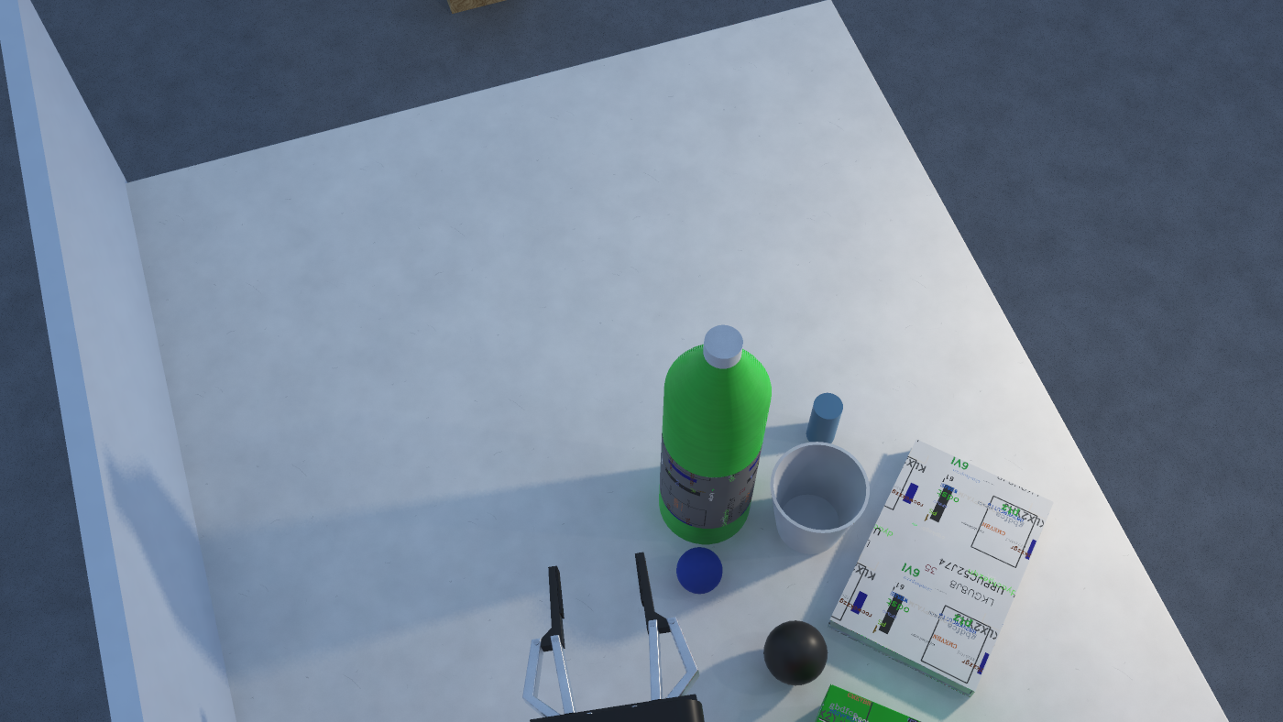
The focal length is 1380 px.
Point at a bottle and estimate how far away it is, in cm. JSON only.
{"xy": [712, 437], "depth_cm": 110.9}
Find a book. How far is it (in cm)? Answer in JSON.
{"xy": [941, 567], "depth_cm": 128.2}
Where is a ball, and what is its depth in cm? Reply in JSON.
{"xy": [699, 570], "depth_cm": 125.7}
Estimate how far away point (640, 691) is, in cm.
124.5
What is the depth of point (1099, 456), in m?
2.269
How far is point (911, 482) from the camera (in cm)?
132.4
